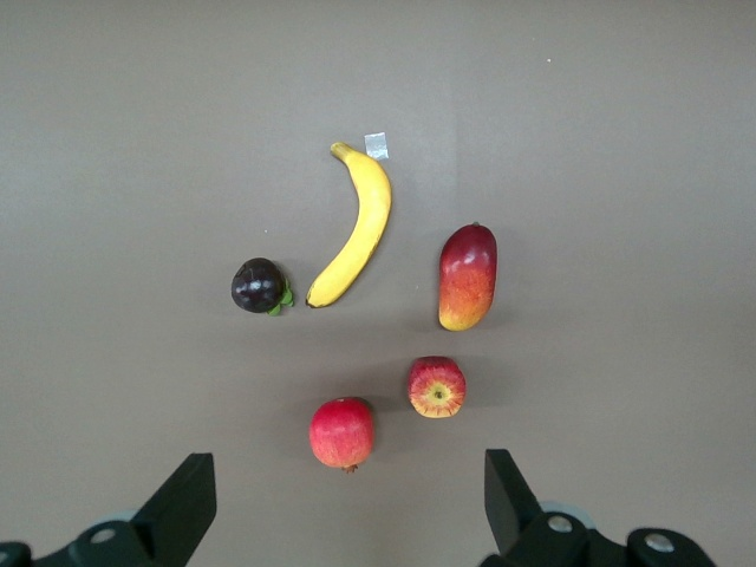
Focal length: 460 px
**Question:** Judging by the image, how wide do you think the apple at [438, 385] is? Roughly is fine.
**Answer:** The breadth of the apple at [438, 385] is about 65 mm.

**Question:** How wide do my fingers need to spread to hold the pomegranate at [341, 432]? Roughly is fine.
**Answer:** In reality, the pomegranate at [341, 432] is 75 mm wide.

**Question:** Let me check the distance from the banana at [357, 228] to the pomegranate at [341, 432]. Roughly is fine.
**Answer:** The direct distance between the banana at [357, 228] and the pomegranate at [341, 432] works out to 230 mm.

